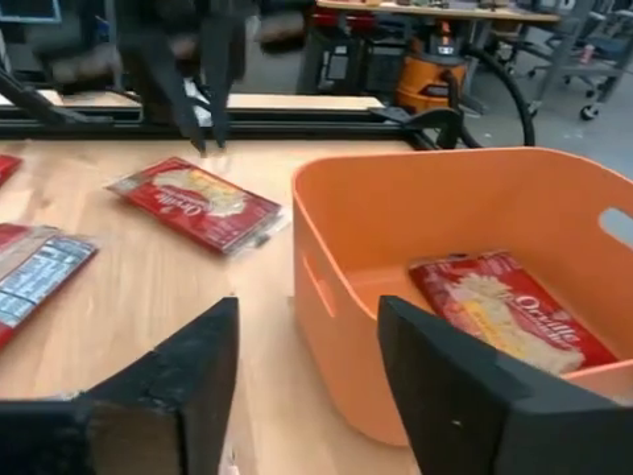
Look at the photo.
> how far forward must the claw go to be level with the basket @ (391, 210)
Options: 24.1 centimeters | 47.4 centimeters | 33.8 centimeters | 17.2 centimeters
24.1 centimeters
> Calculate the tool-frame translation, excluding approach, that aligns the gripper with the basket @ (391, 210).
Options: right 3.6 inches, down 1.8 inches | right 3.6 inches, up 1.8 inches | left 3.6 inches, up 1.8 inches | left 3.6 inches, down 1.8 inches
right 3.6 inches, down 1.8 inches
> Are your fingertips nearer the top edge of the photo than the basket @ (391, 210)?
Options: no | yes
no
